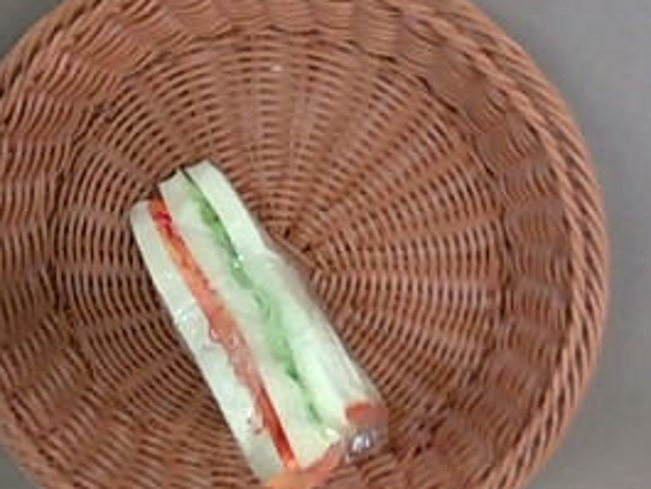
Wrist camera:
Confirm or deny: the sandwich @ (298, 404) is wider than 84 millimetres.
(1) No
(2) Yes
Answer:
(1)
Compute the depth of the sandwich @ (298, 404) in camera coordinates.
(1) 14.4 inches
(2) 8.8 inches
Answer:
(1)
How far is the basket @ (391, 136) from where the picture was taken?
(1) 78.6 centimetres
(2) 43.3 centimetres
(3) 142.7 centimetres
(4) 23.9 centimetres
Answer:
(2)
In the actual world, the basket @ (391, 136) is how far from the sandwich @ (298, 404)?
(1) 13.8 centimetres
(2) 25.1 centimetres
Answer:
(1)
